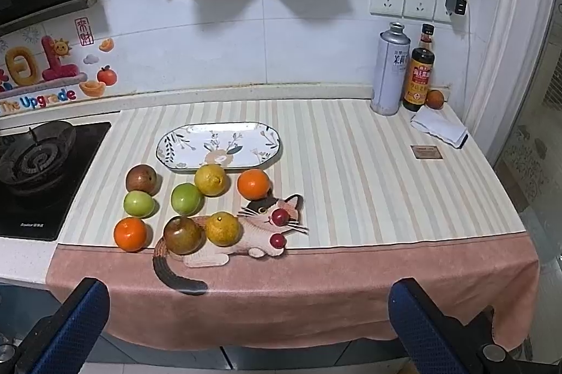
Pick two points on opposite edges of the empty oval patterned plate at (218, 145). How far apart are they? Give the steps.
Actual size ≈ 28.7 cm
Edges: (155, 150), (282, 145)
Size in the image = √((282 - 155)² + (150 - 145)²) = 127 px
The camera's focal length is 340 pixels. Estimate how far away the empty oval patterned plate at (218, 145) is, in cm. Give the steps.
Depth = focal length × actual size / size in the image = 340 × 28.7 / 127 = 76.8 cm
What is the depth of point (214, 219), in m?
0.57
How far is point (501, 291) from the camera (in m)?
0.56
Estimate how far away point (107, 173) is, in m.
0.74
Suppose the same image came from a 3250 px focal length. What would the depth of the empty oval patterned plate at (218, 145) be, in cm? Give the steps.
Depth = focal length × actual size / size in the image = 3250 × 28.7 / 127 = 734.4 cm
